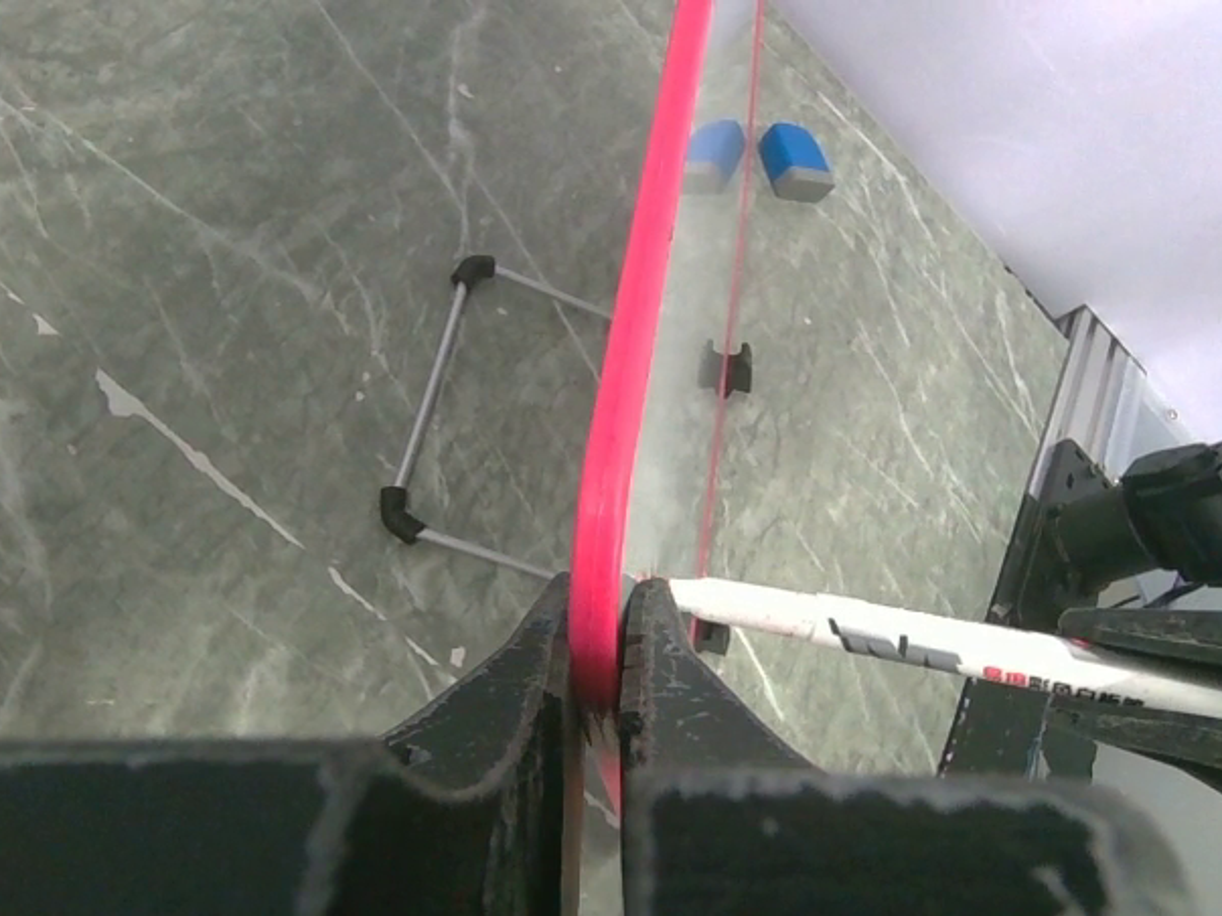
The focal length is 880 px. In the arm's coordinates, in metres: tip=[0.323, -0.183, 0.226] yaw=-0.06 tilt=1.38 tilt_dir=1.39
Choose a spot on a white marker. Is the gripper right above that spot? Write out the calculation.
White marker: pixel (1028, 659)
Where the gripper would land: (313, 764)
Error right in the picture: about 0.070 m
Error up in the picture: about -0.008 m (as if seen from straight overhead; perspective puts the point's pixel above the landing spot)
Picture right, in the arm's axes = (cos(yaw), sin(yaw)) = (cos(-0.06), sin(-0.06)) = (0.998, -0.060)
Picture up, in the arm's axes = (-sin(yaw), cos(yaw)) = (0.060, 0.998)
Move = error right * picture right + error up * picture up = 0.070 * (0.998, -0.060) + (-0.008) * (0.060, 0.998) = (0.069, -0.012) m
Target = tip + move = (0.323, -0.183) + (0.069, -0.012) = (0.392, -0.195) m
Distance to move = sqrt(0.069^2 + (-0.012)^2) = 0.070 m
Lined up (within 0.02 m)? 0.070 >= 0.02, so no
